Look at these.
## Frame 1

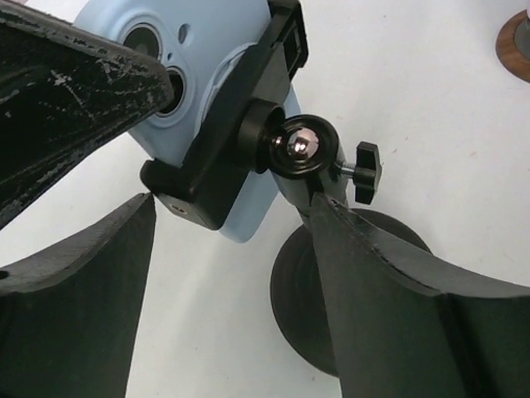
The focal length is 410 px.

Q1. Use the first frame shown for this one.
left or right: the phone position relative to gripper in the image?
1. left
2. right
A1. 1.

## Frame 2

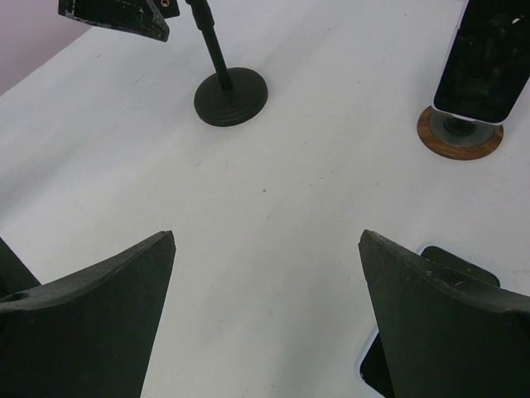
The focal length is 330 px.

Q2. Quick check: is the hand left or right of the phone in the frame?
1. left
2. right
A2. 1.

